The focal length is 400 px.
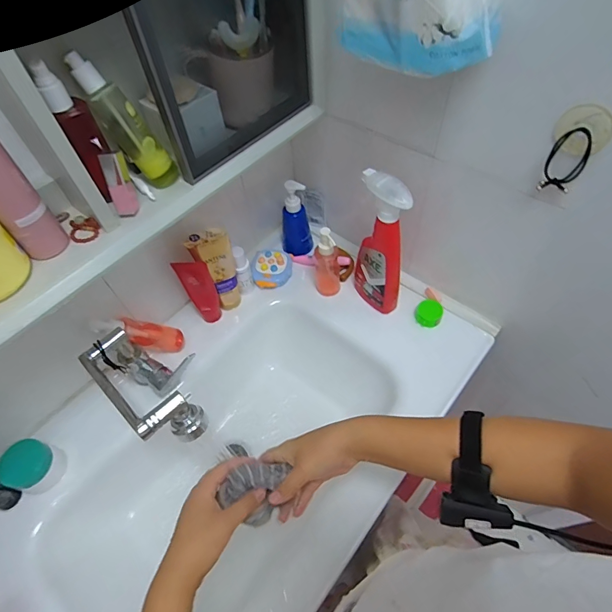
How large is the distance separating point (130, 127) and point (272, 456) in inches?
16.50

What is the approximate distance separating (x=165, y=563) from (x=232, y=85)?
21.62 inches

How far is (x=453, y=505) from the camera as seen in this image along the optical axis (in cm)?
41.5

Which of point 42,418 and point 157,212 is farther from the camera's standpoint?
point 42,418

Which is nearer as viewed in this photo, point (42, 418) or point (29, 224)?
point (29, 224)

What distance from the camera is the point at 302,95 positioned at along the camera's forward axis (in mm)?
572

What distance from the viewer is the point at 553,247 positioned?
575 mm

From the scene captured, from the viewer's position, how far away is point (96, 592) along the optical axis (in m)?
0.57

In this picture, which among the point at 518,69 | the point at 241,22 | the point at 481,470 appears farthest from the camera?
the point at 241,22

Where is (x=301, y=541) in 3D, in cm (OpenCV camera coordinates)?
(-0.6, 34.4, 57.8)

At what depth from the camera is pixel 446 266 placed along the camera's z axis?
0.74 meters

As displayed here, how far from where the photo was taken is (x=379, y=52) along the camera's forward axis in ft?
1.37

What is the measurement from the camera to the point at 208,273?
0.68 metres

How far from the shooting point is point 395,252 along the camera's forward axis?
2.118 feet

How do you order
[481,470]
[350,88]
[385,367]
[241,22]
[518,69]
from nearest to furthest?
[481,470], [518,69], [241,22], [350,88], [385,367]

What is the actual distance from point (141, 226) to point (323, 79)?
33.3 centimetres

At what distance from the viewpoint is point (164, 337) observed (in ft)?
2.33

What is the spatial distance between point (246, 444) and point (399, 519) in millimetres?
307

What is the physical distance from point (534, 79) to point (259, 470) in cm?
52.7

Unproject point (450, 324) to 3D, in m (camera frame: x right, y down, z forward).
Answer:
(0.264, 0.033, 0.724)

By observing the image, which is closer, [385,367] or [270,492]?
[270,492]

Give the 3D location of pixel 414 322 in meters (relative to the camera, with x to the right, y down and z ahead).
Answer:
(0.203, 0.031, 0.744)

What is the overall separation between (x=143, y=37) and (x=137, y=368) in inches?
18.98
